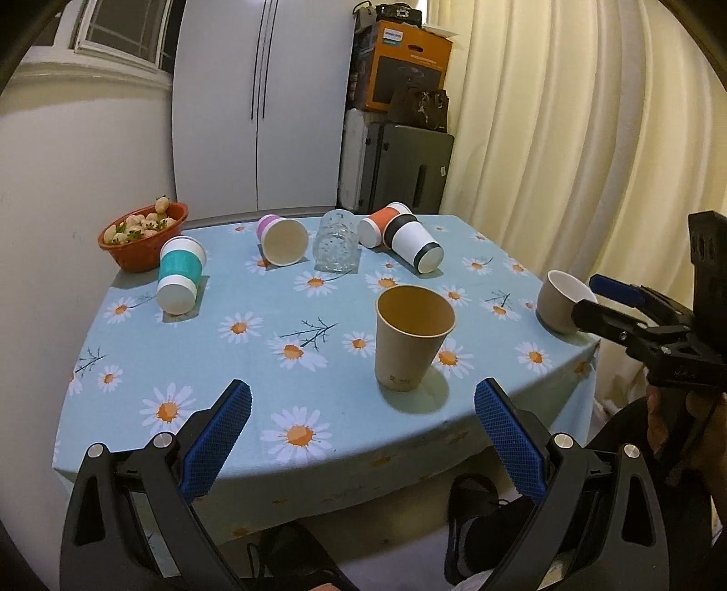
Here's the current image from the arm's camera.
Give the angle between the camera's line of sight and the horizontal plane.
36 deg.

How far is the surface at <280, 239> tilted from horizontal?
83 deg.

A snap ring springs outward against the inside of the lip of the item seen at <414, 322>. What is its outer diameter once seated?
0.064m.

